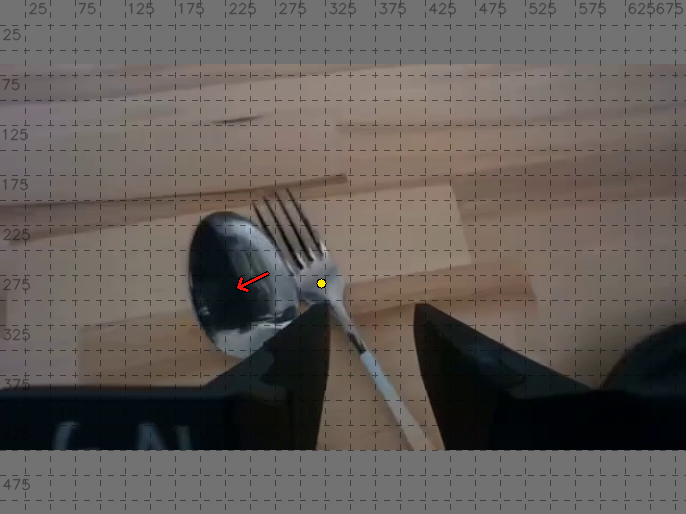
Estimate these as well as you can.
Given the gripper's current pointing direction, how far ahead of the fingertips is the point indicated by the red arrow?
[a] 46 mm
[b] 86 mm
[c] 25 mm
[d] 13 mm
c
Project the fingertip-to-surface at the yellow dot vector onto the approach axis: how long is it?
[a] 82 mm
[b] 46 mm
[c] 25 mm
b
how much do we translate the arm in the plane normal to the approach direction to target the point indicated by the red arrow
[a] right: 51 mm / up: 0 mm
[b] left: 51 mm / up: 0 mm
b
